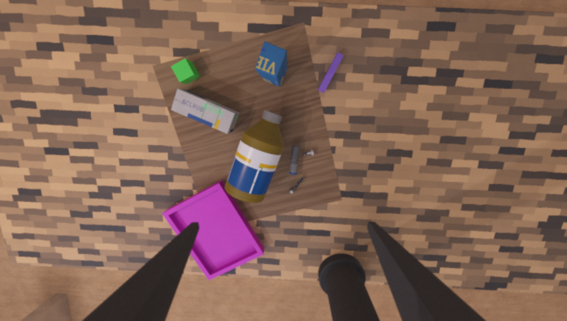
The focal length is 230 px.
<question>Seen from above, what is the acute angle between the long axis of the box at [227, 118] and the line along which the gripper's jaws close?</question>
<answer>23°</answer>
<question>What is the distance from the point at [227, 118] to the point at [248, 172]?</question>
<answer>3.7 inches</answer>
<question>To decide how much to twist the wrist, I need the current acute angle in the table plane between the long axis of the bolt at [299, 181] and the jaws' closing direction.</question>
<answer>51°</answer>
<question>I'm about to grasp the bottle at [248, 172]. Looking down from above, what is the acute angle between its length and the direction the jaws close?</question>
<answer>69°</answer>
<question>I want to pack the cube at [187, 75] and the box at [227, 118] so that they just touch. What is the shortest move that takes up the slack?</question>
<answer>0.4 inches</answer>
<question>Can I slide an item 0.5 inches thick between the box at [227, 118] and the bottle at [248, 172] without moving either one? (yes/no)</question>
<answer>yes</answer>
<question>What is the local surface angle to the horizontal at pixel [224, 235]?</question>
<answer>0°</answer>
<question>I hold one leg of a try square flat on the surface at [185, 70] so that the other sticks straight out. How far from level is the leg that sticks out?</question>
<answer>90°</answer>
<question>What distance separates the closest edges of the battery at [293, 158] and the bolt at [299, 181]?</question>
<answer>0.4 inches</answer>
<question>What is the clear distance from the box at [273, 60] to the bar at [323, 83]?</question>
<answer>2.4 inches</answer>
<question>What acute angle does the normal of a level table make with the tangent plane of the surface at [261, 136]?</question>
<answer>52°</answer>
